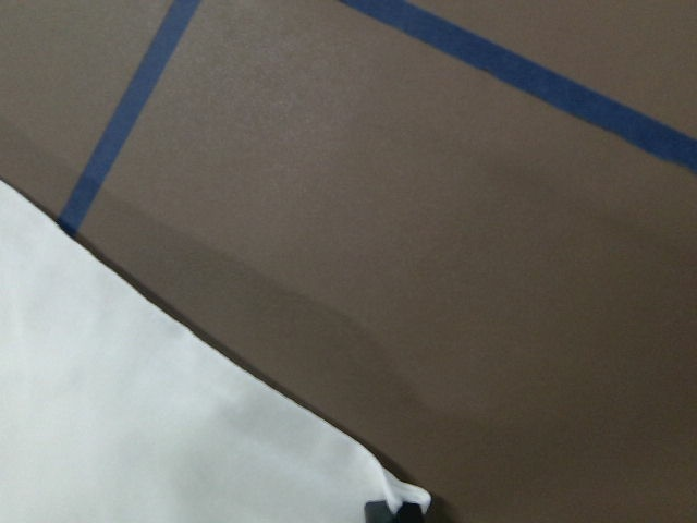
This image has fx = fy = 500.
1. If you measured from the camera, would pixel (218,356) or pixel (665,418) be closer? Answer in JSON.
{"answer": "pixel (665,418)"}
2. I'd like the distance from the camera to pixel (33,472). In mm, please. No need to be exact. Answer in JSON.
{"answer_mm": 189}
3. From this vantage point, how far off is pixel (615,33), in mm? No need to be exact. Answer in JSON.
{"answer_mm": 159}
